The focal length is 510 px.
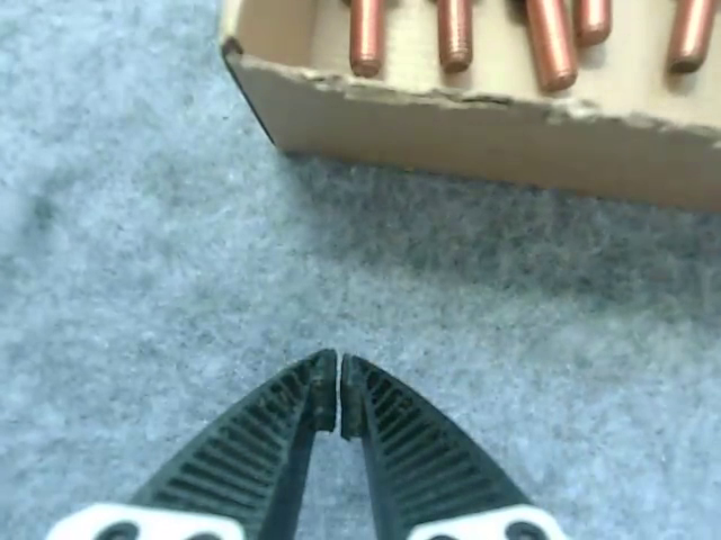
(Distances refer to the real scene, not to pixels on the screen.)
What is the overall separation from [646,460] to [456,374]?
0.05 m

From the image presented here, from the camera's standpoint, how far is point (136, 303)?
141 millimetres

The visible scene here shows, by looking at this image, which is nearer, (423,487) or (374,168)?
(423,487)

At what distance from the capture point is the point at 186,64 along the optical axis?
0.15 m

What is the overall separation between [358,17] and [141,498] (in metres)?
0.12

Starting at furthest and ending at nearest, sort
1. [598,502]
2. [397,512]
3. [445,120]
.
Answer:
1. [598,502]
2. [445,120]
3. [397,512]

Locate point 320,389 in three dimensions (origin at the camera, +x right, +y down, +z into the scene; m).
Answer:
(-0.012, 0.027, 0.114)

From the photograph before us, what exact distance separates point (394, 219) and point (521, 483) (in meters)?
0.08

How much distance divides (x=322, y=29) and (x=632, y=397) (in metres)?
0.14

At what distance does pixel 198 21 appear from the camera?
154 millimetres

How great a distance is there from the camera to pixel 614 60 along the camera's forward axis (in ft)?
0.49

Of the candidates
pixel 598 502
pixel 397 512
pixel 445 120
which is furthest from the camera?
pixel 598 502

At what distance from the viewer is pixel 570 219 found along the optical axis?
143 millimetres

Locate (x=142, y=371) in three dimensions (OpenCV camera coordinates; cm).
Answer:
(-6.3, 2.7, 13.8)

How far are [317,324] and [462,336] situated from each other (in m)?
0.04

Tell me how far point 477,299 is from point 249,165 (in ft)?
0.25

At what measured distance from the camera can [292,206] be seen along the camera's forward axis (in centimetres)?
14.5

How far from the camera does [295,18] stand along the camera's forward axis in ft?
0.43

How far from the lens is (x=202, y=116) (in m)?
0.15

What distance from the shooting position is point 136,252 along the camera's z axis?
0.470ft

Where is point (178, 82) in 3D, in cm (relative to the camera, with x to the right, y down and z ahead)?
(-5.8, -5.6, 15.1)

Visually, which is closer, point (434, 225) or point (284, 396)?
point (284, 396)

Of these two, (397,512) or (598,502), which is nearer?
(397,512)
